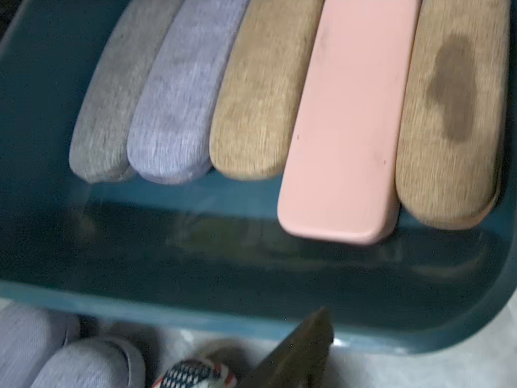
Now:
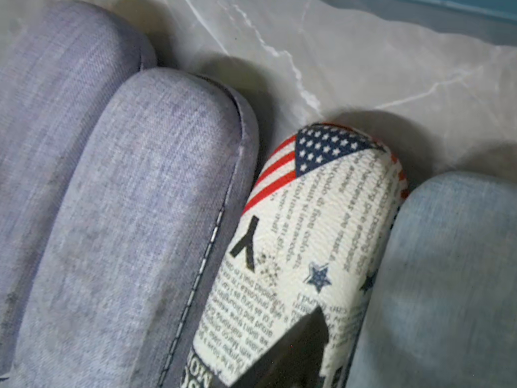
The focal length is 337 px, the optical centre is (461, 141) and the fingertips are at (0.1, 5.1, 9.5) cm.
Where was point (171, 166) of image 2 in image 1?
out of view
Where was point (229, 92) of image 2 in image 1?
[123, 350]
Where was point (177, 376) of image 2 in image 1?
out of view
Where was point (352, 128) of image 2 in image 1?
[202, 361]
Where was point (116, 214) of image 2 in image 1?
out of view
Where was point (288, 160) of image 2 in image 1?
out of view
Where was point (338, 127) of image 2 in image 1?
[193, 363]
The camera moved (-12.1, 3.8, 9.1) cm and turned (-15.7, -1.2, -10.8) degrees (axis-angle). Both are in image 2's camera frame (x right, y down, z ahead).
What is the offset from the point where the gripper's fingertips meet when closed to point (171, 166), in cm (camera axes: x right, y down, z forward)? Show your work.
Same point in image 1: out of view, so can't triangulate
Estimated depth ≈ 12.3 cm
Right of the camera = (x - centre x) × depth / focal length = (171 - 461) × 12.3 / 337 = -10.6 cm
Down from the camera = (y - centre y) × depth / focal length = (166 - 141) × 12.3 / 337 = 0.9 cm
Offset = (right, down, depth) - fingertips = (-10.6, 0.9, 12.3) - (0.1, 5.1, 9.5) = (-10.7, -4.2, 2.8) cm
Would closing now pinch that exact spot? no
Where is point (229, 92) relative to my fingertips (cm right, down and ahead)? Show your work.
Same point in image 1: (123, 350)
Lens distortion: small, but non-square pixels can throw off triangulation
Estimated depth ≈ 14.2 cm
Right of the camera ≈ -9.8 cm
Down from the camera ≈ -1.9 cm
Offset = (right, down, depth) - fingertips = (-9.8, -1.9, 14.2) - (0.1, 5.1, 9.5) = (-9.9, -7.0, 4.7) cm
Would closing now pinch that exact spot? no
